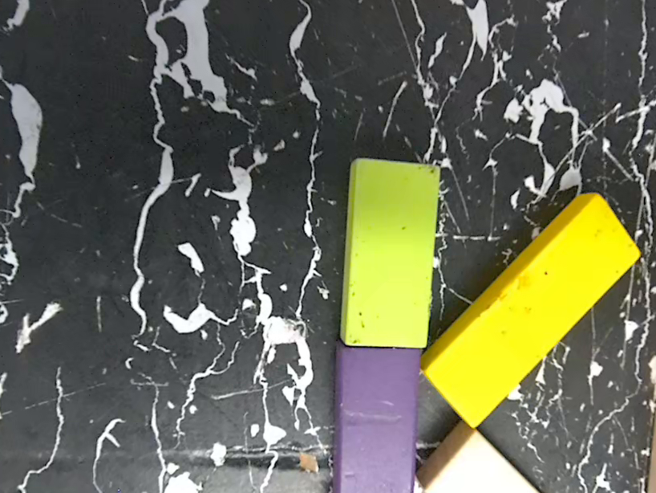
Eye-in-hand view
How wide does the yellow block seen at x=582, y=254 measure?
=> Around 1.3 in.
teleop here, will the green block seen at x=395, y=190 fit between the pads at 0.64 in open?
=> No.
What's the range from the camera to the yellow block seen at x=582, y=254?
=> Around 7.9 in.
